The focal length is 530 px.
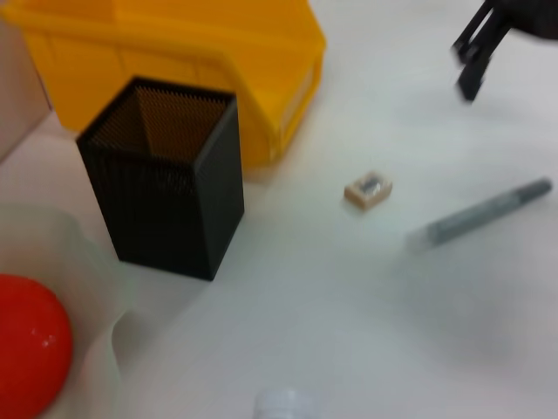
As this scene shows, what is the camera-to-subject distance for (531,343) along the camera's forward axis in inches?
13.74

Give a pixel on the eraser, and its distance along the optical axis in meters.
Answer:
(368,188), 0.448 meters

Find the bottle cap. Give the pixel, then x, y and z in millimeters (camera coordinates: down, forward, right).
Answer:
(283,406), at (114, 313, 6)

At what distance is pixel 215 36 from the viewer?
0.50 m

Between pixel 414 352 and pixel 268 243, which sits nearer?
pixel 414 352

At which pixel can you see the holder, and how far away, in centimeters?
(166, 183), 30.8 centimeters

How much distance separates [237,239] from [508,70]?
414 mm

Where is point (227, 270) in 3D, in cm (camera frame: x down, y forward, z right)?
(4.3, 39.3, -3.4)

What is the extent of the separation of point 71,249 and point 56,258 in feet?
0.04

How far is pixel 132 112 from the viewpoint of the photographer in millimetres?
362

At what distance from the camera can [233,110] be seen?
34.9 centimetres

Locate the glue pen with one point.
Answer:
[484,214]

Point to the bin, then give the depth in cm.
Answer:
(175, 52), 38.4 cm

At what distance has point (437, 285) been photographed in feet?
1.26

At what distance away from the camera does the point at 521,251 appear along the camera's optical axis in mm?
410

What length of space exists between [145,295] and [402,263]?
19.0cm

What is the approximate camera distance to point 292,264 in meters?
0.40

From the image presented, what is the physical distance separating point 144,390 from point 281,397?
0.269ft

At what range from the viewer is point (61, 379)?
0.32 m

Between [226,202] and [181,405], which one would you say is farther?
[226,202]

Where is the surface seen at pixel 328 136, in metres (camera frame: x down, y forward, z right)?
(-0.075, 0.524, 0.054)
